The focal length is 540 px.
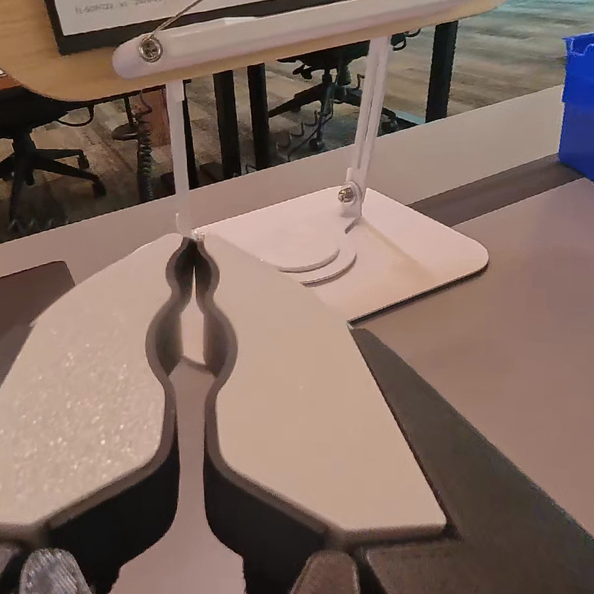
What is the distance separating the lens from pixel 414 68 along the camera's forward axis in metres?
3.596

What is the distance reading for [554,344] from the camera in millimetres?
325

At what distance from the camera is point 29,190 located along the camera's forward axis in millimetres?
2280

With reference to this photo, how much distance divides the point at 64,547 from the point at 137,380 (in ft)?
0.087

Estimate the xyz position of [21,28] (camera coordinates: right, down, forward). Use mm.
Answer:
(-131, -127, 229)

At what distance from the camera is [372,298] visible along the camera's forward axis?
355mm

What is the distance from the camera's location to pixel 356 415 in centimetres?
8.2

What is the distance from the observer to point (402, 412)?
84mm

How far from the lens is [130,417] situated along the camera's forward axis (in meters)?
0.075

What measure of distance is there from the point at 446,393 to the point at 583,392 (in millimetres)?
63

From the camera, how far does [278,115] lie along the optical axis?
9.671 feet

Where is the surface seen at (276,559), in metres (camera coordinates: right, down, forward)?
(-0.004, 0.034, 0.072)

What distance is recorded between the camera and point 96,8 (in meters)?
0.240

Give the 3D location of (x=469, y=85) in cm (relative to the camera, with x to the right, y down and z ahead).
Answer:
(91.6, -119.6, 319.5)
